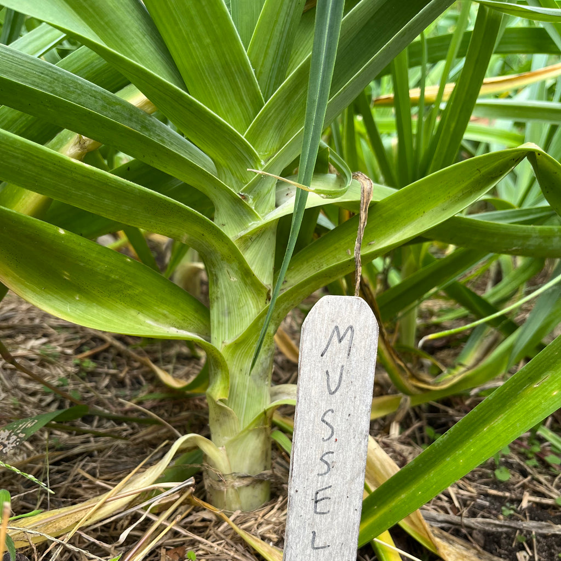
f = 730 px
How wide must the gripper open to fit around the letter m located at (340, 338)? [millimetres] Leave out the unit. 14
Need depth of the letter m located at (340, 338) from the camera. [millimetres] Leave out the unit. 328
